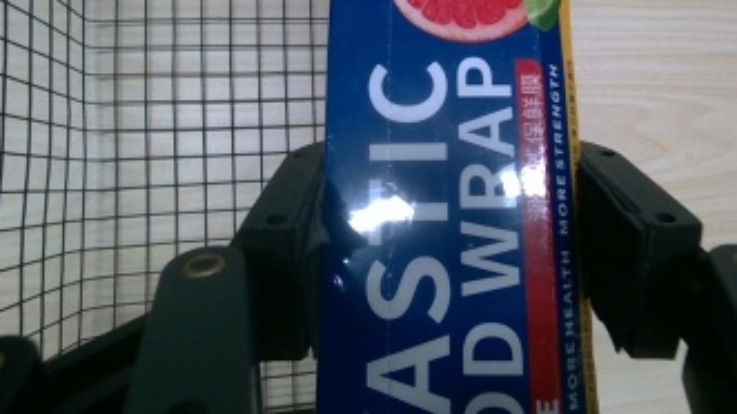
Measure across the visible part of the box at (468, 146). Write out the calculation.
Real span ~ 4.0 cm
Endpoints: (328, 146), (575, 146)
Span in the image = 575 - 328 = 247 px
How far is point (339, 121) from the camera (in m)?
0.076
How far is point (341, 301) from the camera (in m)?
0.071
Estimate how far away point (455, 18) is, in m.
0.082
